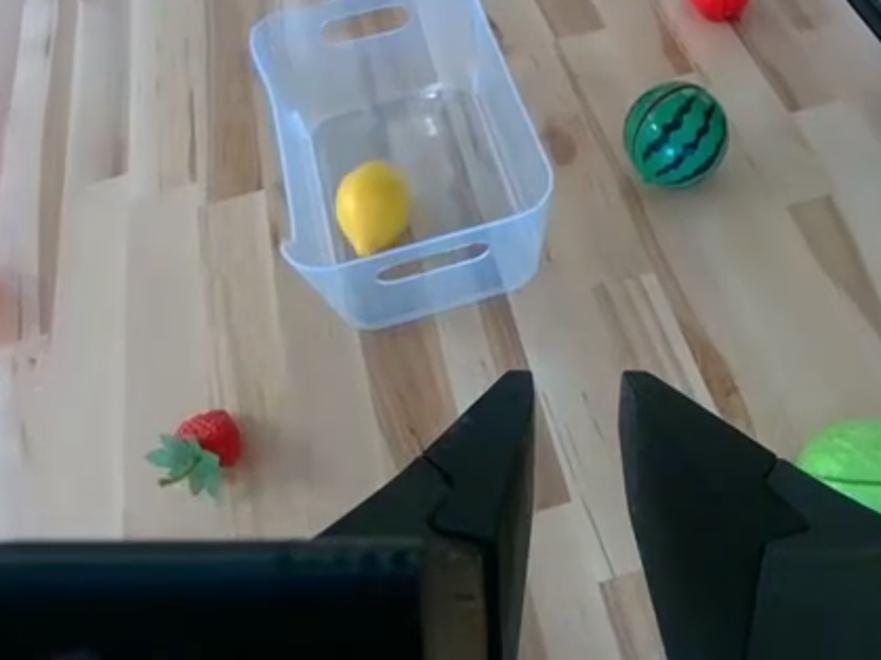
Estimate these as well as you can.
Operator: In the wrist-mounted camera's frame, is an up or a down shift needed to point at the striped watermelon at (678, 120)? Answer in a sentence.
Robot: Shift up.
Operator: How far are you from the lemon at (375, 186)? Measure from the fingertips. Give it in centimeters. Tell me briefly.
Robot: About 31.0 cm.
Operator: how far are the fingertips from the strawberry at (200, 450)? Give it in centimeters. Tell me briefly.
Robot: 28.6 cm.
Operator: How far should you strafe to line up with the striped watermelon at (678, 120)? Give it in centimeters. Answer in a sentence.
Robot: It comes to 7.6 cm to the right.
Operator: How far must the end effector move forward until its tips are level with the striped watermelon at (678, 120)? Give it in centimeters. Tell me briefly.
Robot: Around 30.8 cm forward.
